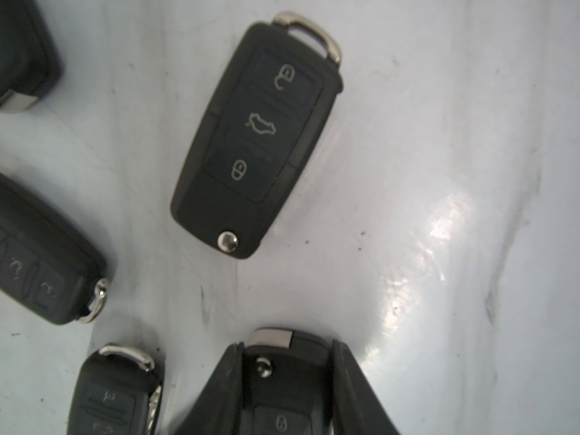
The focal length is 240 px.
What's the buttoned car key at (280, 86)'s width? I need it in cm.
3.2 centimeters.
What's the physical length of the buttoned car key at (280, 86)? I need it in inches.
2.8 inches.
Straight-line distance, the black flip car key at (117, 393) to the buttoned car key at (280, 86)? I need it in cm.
12.1 centimeters.
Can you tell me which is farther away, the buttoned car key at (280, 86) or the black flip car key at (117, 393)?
The black flip car key.
